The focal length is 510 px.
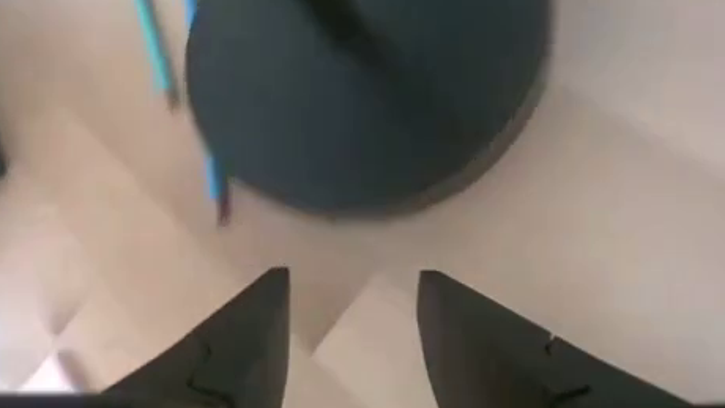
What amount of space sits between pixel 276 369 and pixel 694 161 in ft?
0.570

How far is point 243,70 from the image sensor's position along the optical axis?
0.235 meters

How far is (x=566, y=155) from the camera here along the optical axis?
0.204 metres

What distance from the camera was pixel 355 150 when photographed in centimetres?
20.6

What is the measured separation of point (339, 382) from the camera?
0.211 meters

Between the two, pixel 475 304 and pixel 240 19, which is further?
pixel 240 19

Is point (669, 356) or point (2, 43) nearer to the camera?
point (669, 356)

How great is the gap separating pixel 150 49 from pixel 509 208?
0.734 ft

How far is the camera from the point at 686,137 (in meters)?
0.192

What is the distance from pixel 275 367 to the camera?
0.262 ft

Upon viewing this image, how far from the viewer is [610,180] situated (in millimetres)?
197

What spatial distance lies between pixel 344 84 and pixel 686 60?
126 millimetres

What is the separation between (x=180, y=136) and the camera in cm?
27.2

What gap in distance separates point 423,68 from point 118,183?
18.3 centimetres

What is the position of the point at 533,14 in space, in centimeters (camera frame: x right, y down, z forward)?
(6.3, -7.0, 19.9)

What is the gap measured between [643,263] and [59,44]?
0.358m

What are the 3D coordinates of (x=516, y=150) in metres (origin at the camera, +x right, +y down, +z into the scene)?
(0.060, -0.021, 0.211)

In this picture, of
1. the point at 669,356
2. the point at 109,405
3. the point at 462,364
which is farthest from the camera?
the point at 669,356

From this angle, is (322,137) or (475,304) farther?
(322,137)

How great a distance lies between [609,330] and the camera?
185mm

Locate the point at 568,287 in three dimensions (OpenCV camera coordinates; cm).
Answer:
(7.4, 3.0, 19.3)

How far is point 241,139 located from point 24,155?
0.620 ft

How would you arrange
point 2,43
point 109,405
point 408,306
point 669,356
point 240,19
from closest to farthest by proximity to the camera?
point 109,405 → point 669,356 → point 408,306 → point 240,19 → point 2,43
